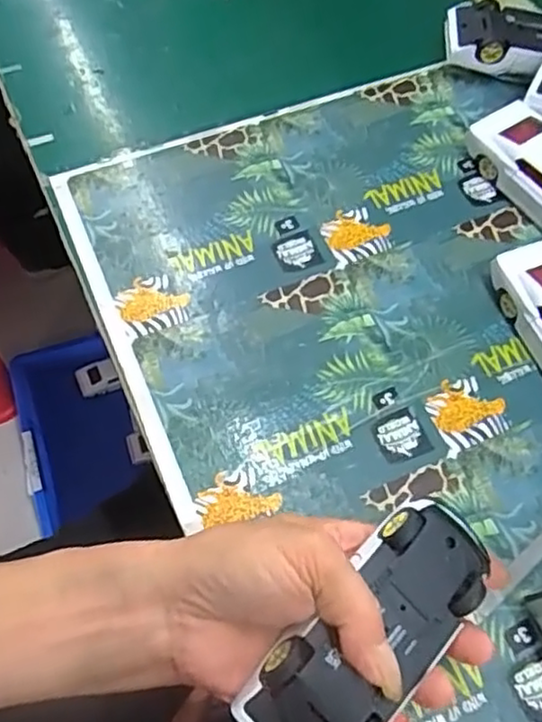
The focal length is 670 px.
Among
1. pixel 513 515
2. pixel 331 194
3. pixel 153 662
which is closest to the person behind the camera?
pixel 153 662

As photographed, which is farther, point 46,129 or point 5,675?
point 46,129

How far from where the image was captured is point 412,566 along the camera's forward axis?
30.1cm

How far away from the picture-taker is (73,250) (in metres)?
0.440

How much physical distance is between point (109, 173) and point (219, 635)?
32.3cm

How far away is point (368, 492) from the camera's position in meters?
0.371

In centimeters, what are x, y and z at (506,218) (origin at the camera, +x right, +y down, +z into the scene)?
(16.1, -9.8, 46.1)

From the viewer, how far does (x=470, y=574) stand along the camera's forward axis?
0.308 metres

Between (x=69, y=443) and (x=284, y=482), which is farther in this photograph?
(x=69, y=443)

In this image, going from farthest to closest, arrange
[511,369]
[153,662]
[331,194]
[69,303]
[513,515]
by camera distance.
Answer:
1. [69,303]
2. [331,194]
3. [511,369]
4. [513,515]
5. [153,662]

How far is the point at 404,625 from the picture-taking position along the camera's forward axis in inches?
11.56

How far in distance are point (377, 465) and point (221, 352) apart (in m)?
0.113

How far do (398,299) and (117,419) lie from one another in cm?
85.2

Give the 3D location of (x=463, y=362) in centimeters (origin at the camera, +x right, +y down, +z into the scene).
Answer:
(11.6, 0.1, 41.0)

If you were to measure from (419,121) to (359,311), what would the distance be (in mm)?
175

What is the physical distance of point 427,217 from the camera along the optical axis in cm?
46.1

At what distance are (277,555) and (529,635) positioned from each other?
0.157m

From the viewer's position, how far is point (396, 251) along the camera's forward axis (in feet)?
1.464

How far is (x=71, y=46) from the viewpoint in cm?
52.3

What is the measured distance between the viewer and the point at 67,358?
1.158 m

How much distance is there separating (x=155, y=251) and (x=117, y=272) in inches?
1.11

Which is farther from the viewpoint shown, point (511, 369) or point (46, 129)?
point (46, 129)

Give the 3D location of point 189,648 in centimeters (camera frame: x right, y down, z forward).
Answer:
(-3.4, 11.8, 27.7)
